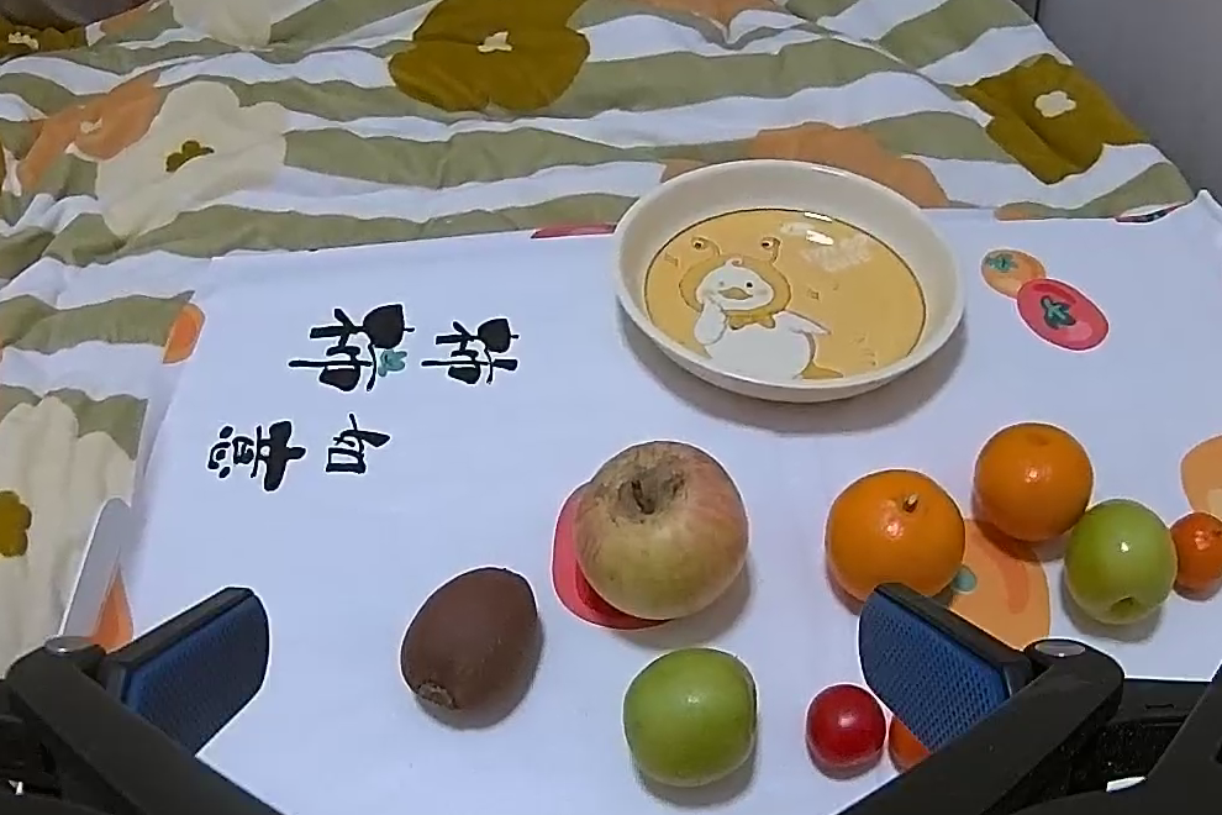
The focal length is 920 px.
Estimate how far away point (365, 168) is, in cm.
97.7
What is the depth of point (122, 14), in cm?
145.2
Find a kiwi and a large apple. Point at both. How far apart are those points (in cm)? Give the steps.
Kiwi: at (468, 646), depth ≈ 34.9 cm
Large apple: at (660, 522), depth ≈ 35.3 cm
Difference across the image ≈ 8.9 cm
Depth difference = 35.3 - 34.9 = 0.4 cm
Total distance = √(difference across the image² + depth difference²) = √(8.9² + 0.4²) = 8.9 cm
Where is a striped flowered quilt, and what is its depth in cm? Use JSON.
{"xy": [30, 199], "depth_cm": 100.4}
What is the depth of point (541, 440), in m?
0.465
